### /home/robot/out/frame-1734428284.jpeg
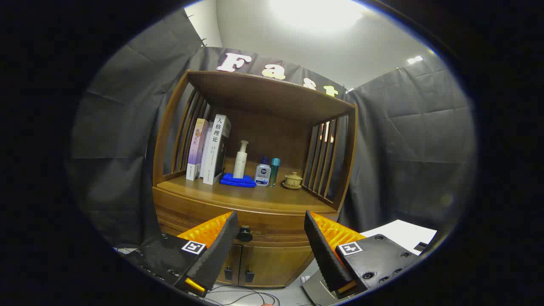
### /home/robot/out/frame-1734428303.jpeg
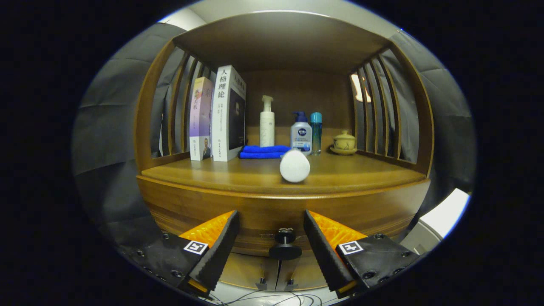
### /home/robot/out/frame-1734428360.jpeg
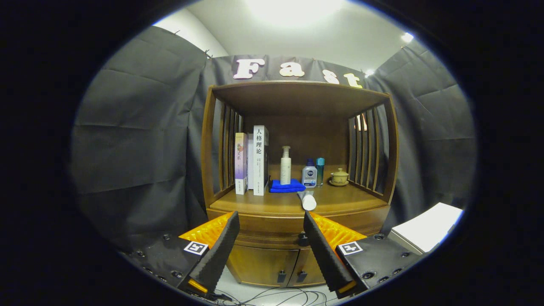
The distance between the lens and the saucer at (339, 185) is 0.563 m.
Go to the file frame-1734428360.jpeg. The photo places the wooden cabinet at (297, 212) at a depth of 0.334 m.
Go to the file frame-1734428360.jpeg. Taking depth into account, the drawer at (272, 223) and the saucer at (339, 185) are 0.384 m apart.
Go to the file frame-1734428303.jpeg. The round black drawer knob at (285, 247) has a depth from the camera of 0.107 m.
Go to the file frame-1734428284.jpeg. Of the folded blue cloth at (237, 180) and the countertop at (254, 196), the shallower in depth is the countertop.
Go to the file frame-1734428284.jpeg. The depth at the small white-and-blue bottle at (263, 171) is 0.563 m.
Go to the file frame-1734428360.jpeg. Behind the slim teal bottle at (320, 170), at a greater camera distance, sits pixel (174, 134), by 0.133 m.
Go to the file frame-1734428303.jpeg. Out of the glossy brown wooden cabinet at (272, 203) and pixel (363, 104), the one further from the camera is pixel (363, 104).
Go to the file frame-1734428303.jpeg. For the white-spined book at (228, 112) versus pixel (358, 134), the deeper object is pixel (358, 134).
